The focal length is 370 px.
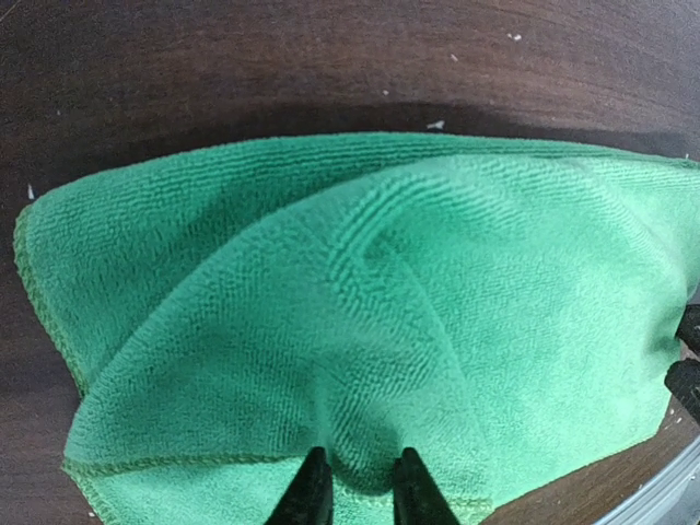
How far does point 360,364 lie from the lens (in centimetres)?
8.3

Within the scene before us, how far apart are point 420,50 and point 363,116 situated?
0.092 ft

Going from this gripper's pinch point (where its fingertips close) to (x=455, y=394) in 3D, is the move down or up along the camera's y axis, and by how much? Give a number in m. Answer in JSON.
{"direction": "up", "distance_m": 0.021}

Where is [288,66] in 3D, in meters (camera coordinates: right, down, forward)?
(-0.019, -0.056, 0.087)

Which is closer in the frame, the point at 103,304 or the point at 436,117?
the point at 103,304

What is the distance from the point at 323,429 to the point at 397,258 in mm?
49

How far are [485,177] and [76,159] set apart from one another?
10.6 cm

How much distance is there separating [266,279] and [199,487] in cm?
7.4

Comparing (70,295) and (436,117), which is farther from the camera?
(436,117)

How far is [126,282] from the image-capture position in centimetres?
7.9

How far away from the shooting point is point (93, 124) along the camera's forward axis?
77mm

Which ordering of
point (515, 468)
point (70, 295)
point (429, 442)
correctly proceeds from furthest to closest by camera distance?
point (515, 468), point (429, 442), point (70, 295)

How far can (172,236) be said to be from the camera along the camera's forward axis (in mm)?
79

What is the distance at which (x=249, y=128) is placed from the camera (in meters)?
0.089

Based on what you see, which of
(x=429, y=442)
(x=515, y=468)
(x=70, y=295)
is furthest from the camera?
(x=515, y=468)

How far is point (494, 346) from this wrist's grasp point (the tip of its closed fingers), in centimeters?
5.3

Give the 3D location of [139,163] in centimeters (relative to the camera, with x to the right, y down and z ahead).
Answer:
(-5.3, -2.7, 7.6)

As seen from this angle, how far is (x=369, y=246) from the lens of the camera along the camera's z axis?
7.3 centimetres

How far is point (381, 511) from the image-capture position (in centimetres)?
10.3

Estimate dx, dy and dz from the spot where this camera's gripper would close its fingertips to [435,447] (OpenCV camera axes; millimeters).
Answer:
(21, -3, 3)

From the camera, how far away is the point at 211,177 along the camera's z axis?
0.077 meters

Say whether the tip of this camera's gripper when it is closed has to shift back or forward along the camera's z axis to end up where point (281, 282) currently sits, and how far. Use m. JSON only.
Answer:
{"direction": "back", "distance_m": 0.019}

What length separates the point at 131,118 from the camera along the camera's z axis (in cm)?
7.9

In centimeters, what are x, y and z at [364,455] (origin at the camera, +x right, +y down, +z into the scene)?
(0.1, 4.6, 8.6)

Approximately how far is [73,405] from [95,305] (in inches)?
1.91

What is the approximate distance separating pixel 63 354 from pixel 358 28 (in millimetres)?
124

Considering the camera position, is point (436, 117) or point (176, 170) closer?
point (176, 170)
